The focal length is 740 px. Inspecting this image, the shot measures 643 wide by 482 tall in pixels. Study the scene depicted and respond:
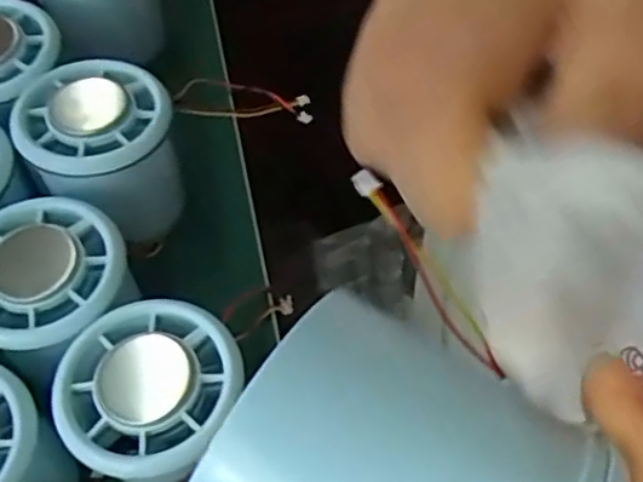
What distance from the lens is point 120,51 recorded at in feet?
1.212

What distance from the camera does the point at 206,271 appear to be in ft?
1.095

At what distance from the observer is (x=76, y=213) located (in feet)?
0.887

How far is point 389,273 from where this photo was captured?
0.484 meters

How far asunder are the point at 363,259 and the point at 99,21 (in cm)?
22.0

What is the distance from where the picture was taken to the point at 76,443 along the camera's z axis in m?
0.224

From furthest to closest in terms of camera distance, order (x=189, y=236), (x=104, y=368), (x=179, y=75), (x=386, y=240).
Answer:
(x=386, y=240) → (x=179, y=75) → (x=189, y=236) → (x=104, y=368)

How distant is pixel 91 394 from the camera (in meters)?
0.237

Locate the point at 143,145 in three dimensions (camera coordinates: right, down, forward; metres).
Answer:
(-0.065, -0.035, 0.280)

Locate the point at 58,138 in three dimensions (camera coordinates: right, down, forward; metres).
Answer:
(-0.096, -0.037, 0.282)

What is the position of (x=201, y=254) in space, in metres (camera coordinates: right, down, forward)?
(-0.053, 0.006, 0.336)

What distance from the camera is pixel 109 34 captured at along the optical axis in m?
0.359

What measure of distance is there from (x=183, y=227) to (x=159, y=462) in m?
0.135

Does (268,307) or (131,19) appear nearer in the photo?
(268,307)

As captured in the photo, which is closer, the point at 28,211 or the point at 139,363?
the point at 139,363

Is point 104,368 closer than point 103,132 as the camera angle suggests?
Yes

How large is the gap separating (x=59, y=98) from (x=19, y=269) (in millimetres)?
72

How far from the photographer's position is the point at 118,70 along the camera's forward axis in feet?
0.990

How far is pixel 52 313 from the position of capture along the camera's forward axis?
256 millimetres

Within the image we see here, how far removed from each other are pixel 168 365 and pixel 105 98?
0.382ft

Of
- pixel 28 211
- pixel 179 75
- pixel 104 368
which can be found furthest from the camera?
pixel 179 75

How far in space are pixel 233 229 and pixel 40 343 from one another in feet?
0.385

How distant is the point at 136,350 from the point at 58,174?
0.255ft
